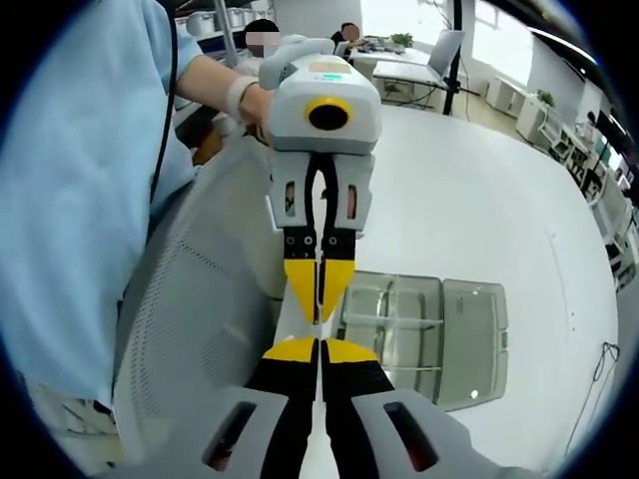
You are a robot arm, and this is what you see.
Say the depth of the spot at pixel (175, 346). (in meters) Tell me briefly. Along the camera's viewing axis, the spot at pixel (175, 346) is 0.171 m out.
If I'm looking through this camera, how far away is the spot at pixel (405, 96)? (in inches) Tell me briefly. The distance from the camera to the spot at pixel (405, 96) is 83.0 in.
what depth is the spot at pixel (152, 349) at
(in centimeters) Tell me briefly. From the lens, the spot at pixel (152, 349) is about 14.0 cm away.
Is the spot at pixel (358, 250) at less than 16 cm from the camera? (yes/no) no
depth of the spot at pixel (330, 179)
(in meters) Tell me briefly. Measured from the camera, the spot at pixel (330, 179) is 0.156 m away.
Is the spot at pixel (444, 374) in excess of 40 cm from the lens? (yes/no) no
